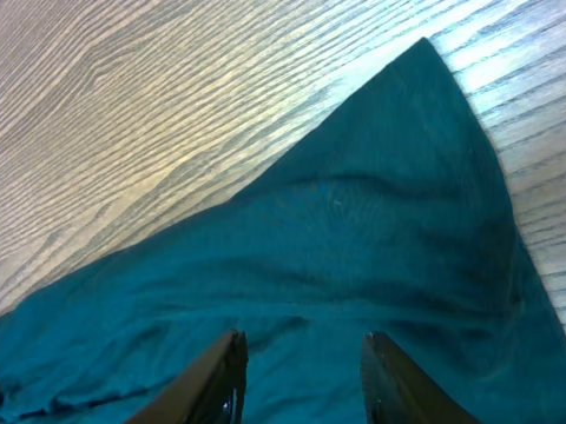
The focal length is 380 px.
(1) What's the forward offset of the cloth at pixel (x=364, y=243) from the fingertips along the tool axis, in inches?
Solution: 4.2 inches
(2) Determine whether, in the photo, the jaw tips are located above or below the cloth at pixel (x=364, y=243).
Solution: Below
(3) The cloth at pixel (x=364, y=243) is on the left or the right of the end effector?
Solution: Right
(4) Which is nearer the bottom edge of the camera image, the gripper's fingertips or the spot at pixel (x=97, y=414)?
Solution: The spot at pixel (x=97, y=414)
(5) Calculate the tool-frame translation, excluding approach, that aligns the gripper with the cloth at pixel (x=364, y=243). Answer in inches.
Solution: 1.3 inches right, then 1.2 inches down
